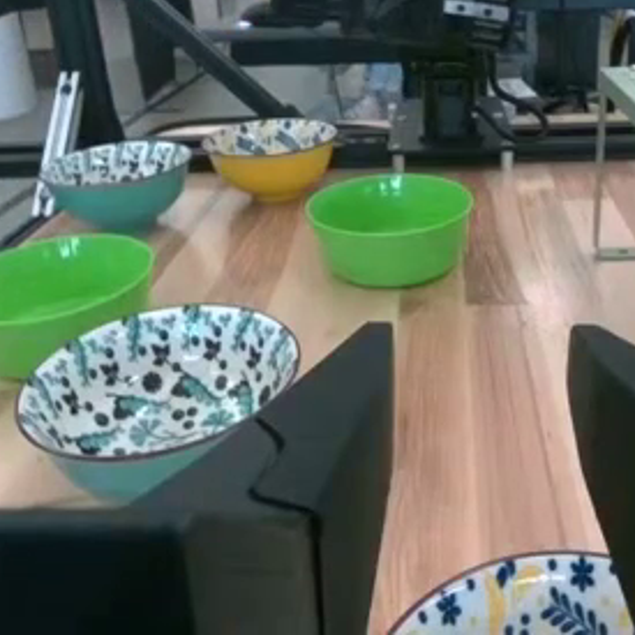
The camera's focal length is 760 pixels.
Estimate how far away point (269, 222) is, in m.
0.64
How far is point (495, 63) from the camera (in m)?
0.75
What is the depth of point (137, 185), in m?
0.59
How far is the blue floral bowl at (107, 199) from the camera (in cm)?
57.6
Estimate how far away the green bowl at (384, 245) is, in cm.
51.2
